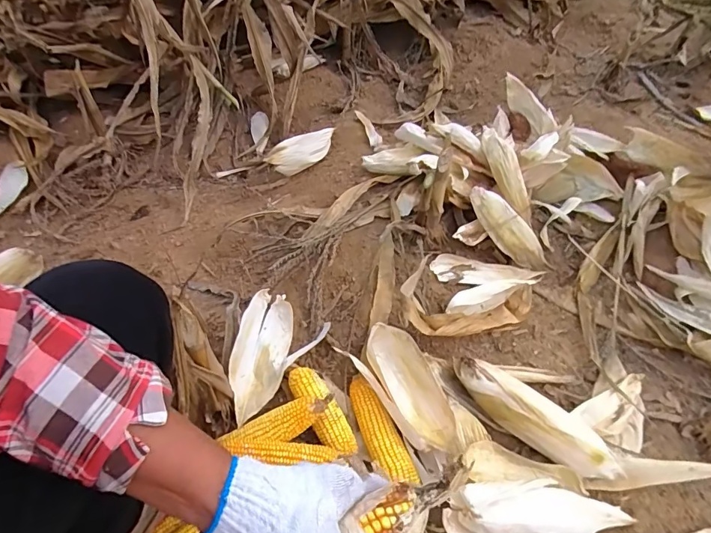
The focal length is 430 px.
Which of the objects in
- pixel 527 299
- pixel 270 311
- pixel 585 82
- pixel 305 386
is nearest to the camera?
pixel 305 386

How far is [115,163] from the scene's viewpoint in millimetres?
1040

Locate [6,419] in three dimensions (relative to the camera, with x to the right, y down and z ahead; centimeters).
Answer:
(-22.9, 10.0, 27.2)

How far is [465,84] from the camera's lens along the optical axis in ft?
4.505

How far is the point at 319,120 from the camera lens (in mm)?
1198

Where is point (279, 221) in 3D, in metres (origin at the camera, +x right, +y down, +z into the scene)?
(-0.163, -0.096, 0.897)

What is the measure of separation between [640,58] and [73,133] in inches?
74.81

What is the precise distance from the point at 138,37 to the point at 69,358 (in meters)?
0.991

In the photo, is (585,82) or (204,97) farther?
(585,82)

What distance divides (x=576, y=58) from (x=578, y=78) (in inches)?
13.12

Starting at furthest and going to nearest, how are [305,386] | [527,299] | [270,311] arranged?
[527,299], [270,311], [305,386]

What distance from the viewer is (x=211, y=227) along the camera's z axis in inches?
35.45

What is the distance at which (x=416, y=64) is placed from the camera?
57.73 inches

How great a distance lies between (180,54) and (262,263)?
0.623 meters

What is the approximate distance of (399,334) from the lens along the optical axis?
0.757 metres

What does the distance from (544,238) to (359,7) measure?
894mm

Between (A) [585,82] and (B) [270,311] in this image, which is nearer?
(B) [270,311]

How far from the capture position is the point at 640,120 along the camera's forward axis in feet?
4.014

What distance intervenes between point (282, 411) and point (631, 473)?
0.510 m

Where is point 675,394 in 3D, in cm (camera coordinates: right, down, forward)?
(58.1, 23.2, 83.0)

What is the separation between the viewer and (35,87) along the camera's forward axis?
1095 mm

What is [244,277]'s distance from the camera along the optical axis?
2.680ft

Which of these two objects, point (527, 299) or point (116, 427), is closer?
point (116, 427)
